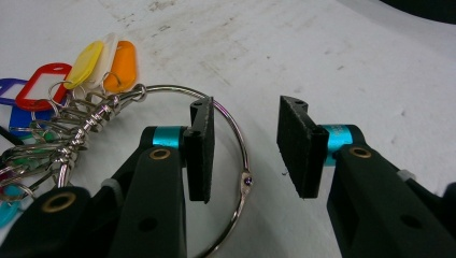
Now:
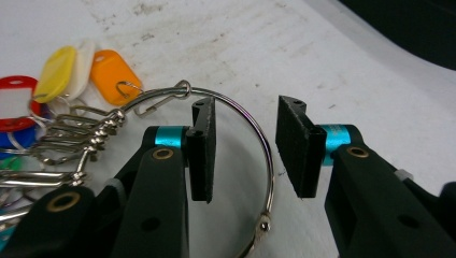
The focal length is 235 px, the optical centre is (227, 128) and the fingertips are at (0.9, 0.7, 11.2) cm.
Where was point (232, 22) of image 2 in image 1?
[239, 6]
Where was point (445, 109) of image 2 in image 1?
[450, 58]
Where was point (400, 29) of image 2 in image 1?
out of view
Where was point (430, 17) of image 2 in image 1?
out of view
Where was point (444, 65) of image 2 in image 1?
[444, 20]
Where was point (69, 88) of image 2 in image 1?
[94, 76]
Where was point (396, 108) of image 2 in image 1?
[402, 63]
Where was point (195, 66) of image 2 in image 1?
[210, 47]
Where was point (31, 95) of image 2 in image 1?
[62, 81]
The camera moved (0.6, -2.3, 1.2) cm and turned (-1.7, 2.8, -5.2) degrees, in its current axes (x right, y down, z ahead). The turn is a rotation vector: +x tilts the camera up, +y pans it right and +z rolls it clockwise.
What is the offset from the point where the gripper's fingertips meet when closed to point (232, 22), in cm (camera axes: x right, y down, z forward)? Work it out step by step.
In image 1: (239, 6)
Lens distortion: small
Corrected for the turn = (239, 6) rotated by (1.7, -2.8, 5.2) degrees = (239, -2)
Disparity in y = -2 − 22 = -24 px
Pixels from centre = -2 − 128 = -130 px
Depth = (focal length × move down − pixels from centre × move ahead) / disparity = (235 × (-2.3) − (-130) × 1.2) / (-24) = (-540.5 − (-156)) / (-24) = -384.5 / (-24) = 16.0 cm
Right of the camera = (x − centre x) × depth / focal length = (232 − 227) × 16.0 / 235 = 0.3 cm
Down from the camera = (y − centre y) × depth / focal length = (22 − 128) × 16.0 / 235 = -7.2 cm
Offset = (right, down, depth) − fingertips = (0.3, -7.2, 16.0) − (0.9, 0.7, 11.2) = (-0.6, -7.9, 4.8) cm
Would closing now pinch that exact spot? no
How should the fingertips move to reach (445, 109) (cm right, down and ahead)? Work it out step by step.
In image 1: (450, 58)
Lens distortion: small
Corrected for the turn = (450, 58) rotated by (1.7, -2.8, 5.2) degrees = (436, 73)
Disparity in y = 73 − 109 = -36 px
Pixels from centre = 73 − 128 = -55 px
Depth = (focal length × move down − pixels from centre × move ahead) / disparity = (235 × (-2.3) − (-55) × 1.2) / (-36) = (-540.5 − (-66)) / (-36) = -474.5 / (-36) = 13.2 cm
Right of the camera ≈ 12.4 cm
Down from the camera ≈ -1.1 cm
Offset = (right, down, depth) − fingertips = (12.4, -1.1, 13.2) − (0.9, 0.7, 11.2) = (11.5, -1.8, 2.0) cm
Would closing now pinch that exact spot? no
